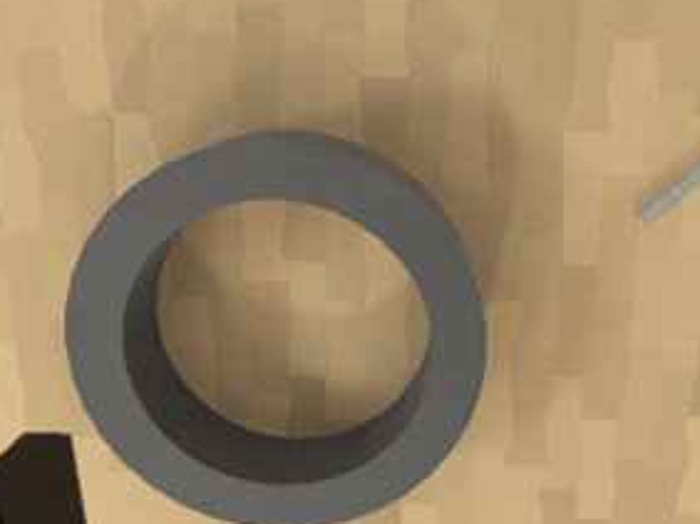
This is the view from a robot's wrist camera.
Question: From this vantage point, how far off is point (557,162) (m)?
Answer: 0.186 m

Question: How far does the camera sit from point (619,21) (m)?
Answer: 0.174 m

Question: does the camera sit more than 0.082 m from point (80,45)
Return a boolean.
Answer: True

Question: i need the depth for point (73,120)
(in m)
Answer: 0.195 m

Question: At what distance from the camera does point (336,445) appear (m)?
Answer: 0.207 m

Question: Looking at this photo, what's the depth of point (413,78) (m)?
Answer: 0.184 m

